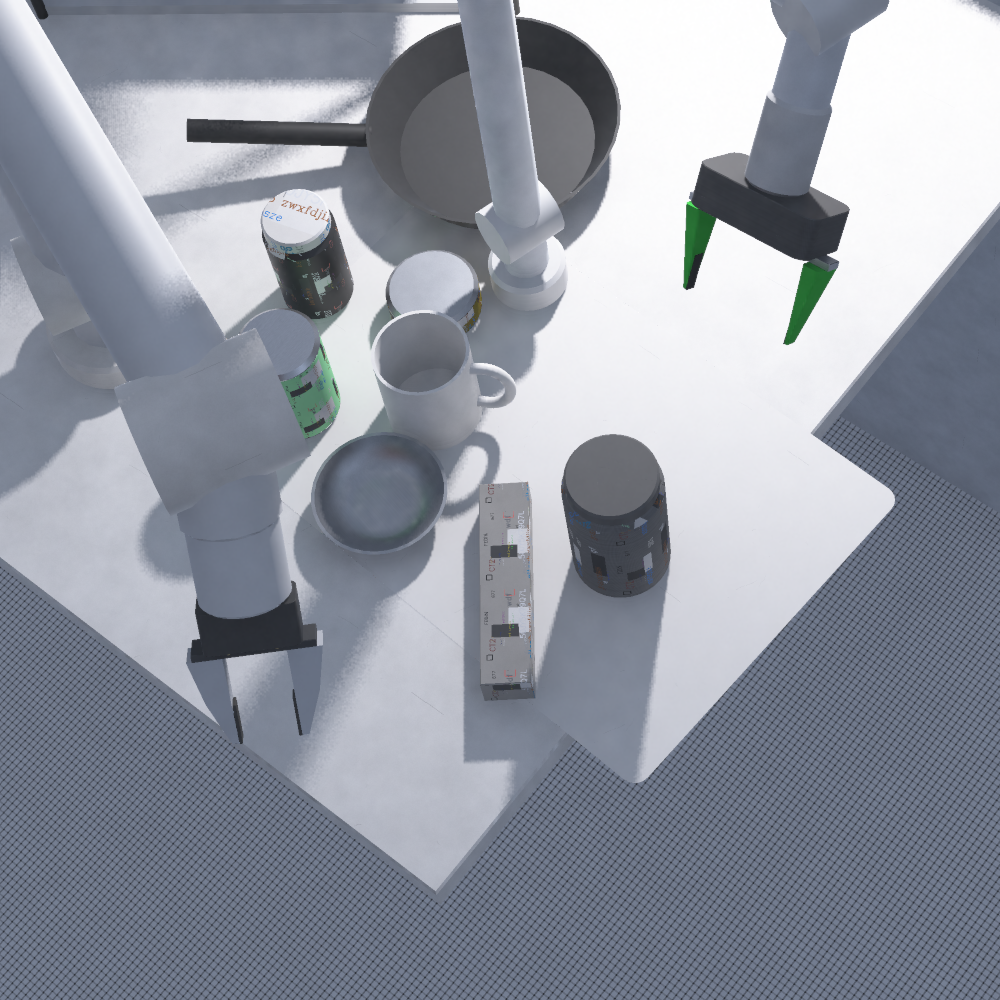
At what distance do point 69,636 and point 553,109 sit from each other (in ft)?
3.974

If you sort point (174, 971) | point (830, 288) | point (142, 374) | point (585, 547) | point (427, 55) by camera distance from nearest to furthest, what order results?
point (142, 374), point (585, 547), point (830, 288), point (427, 55), point (174, 971)

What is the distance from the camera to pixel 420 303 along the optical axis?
6.417 feet

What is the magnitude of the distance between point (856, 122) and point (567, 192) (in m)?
0.279

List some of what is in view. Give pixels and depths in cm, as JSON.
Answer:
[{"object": "mug", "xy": [427, 365], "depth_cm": 195.3}, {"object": "bowl", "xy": [379, 493], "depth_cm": 190.6}]

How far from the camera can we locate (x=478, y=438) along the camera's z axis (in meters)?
1.926

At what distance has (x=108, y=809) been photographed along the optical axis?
9.269 ft

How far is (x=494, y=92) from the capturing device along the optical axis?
171.4cm

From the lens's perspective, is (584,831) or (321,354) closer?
(321,354)

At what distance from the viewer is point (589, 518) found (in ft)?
5.645

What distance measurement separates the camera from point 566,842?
8.982 ft

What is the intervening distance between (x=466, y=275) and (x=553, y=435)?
6.73 inches

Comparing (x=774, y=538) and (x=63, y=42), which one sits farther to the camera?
(x=63, y=42)

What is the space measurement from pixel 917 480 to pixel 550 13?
3.395 ft

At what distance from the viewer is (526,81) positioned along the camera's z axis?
2.097 metres

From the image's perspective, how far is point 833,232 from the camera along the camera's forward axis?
59.39 inches

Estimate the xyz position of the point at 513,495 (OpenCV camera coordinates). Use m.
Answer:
(0.012, -0.004, 1.856)

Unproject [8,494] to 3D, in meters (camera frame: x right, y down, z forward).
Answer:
(-0.440, -0.005, 1.952)
